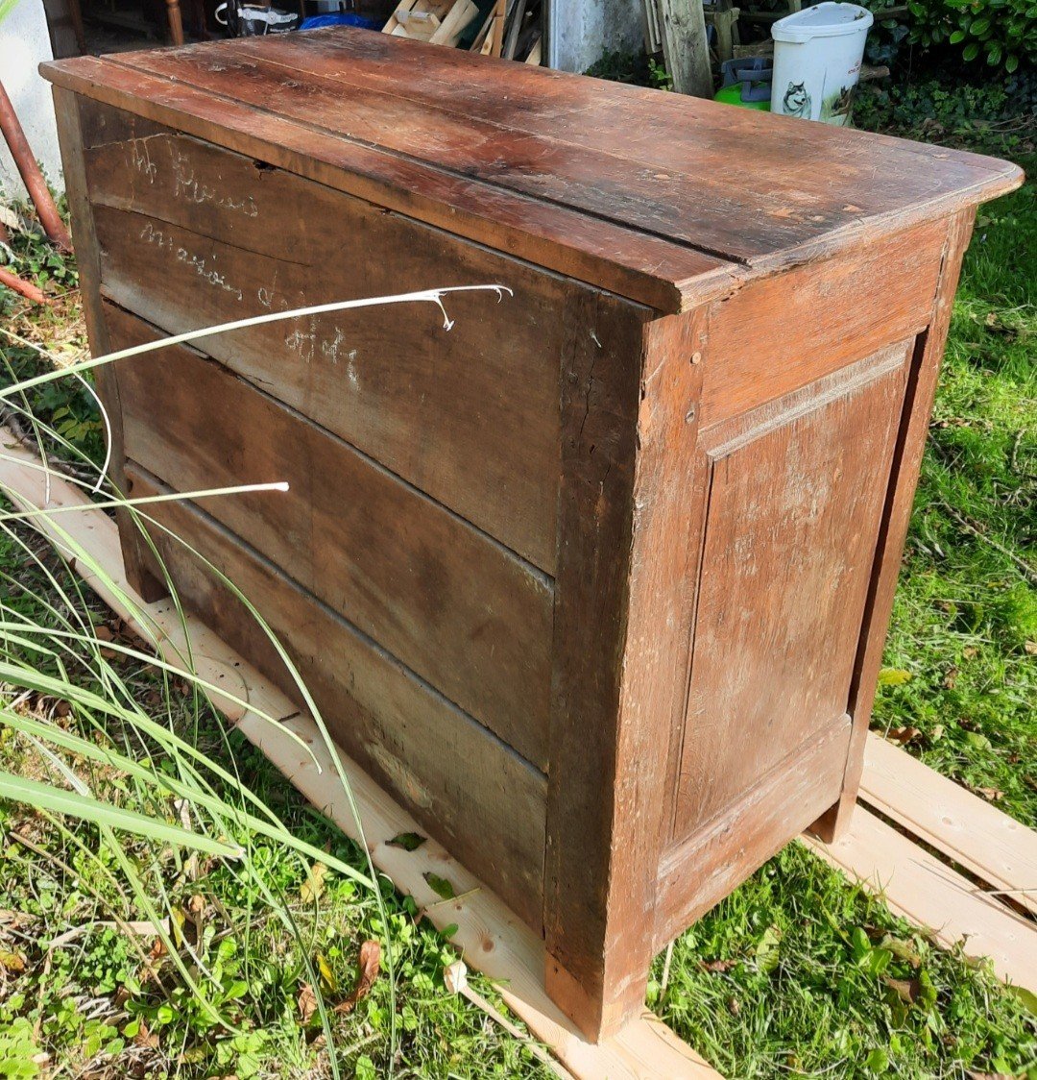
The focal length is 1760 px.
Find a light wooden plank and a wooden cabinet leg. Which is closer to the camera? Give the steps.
Light wooden plank: at (933, 896), depth ≈ 234.5 cm
Wooden cabinet leg: at (600, 994), depth ≈ 207.6 cm
Comparison: 207.6 < 234.5
Closer to the camera: wooden cabinet leg
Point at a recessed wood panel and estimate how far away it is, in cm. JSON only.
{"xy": [785, 576], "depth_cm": 203.7}
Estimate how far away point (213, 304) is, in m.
2.391
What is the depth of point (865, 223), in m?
1.802
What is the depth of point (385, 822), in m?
2.431
